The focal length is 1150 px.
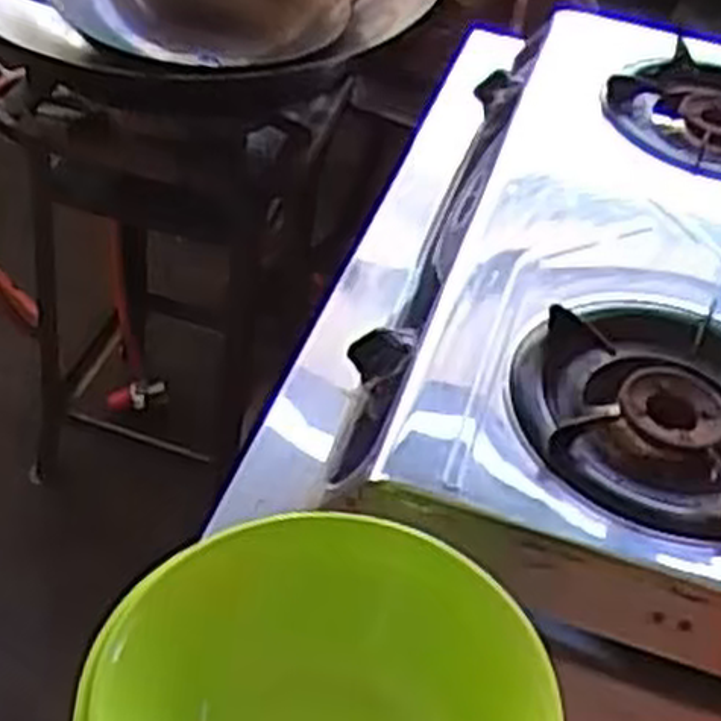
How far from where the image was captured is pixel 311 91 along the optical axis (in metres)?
1.409

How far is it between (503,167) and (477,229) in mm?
88

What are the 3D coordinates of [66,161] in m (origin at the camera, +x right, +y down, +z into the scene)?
(-0.359, -0.243, 1.386)

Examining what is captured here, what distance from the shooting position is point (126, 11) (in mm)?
1465

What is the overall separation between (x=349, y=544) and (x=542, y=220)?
38.46 inches

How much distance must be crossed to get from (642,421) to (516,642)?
397mm

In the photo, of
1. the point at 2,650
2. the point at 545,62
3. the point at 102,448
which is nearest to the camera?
the point at 545,62

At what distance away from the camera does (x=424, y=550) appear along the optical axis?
1.613ft

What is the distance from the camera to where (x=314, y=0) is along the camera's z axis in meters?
1.462

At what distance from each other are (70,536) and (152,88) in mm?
1059

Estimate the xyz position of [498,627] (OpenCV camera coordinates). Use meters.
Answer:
(0.056, 0.108, 0.471)

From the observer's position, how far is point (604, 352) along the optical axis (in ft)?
2.904

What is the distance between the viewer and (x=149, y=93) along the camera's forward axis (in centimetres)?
121.7

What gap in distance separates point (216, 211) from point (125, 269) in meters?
0.592

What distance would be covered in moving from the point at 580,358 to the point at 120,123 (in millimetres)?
724

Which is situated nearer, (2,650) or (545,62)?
(545,62)

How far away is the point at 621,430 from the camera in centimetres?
83.5

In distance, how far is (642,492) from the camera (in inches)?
31.16

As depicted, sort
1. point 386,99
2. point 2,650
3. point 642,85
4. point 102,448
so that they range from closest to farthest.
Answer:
1. point 642,85
2. point 386,99
3. point 102,448
4. point 2,650

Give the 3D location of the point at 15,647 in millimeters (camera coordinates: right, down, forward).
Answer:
(-638, 531, 2116)

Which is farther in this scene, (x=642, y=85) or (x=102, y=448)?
(x=102, y=448)

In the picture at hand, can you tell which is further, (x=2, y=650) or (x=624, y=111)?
(x=2, y=650)

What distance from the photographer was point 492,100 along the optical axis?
1.193 metres
